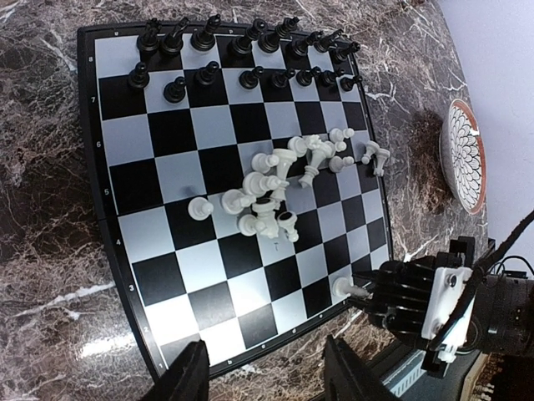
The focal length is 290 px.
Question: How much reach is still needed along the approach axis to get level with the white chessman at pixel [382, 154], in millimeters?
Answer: 214 mm in the pointing direction.

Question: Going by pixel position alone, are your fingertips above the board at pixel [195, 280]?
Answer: No.

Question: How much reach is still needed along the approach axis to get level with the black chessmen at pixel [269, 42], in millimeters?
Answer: 192 mm in the pointing direction.

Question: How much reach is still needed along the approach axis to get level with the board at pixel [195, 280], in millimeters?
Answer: 92 mm in the pointing direction.

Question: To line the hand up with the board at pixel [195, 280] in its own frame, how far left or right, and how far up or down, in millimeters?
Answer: You'd move 48 mm left and 42 mm down.

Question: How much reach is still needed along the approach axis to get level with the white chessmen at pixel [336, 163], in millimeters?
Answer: 182 mm in the pointing direction.

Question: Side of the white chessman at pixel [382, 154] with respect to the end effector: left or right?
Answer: Should be right.

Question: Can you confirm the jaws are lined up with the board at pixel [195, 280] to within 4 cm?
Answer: no

